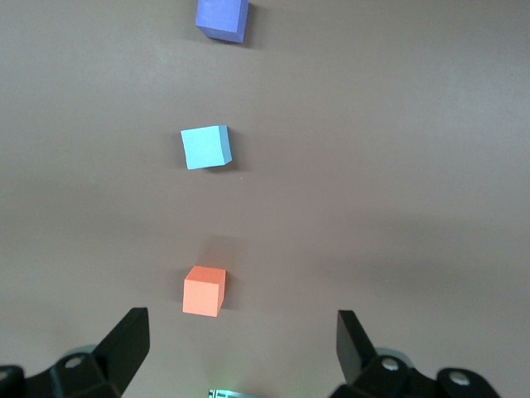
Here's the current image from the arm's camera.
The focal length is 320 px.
- gripper centering move for the blue block at pixel (207,144): left: 7.5 cm; up: 10.5 cm
- the orange block at pixel (203,282) distance from fingertips: 40.1 cm
- end effector approach offset of the blue block at pixel (207,144): 32.8 cm
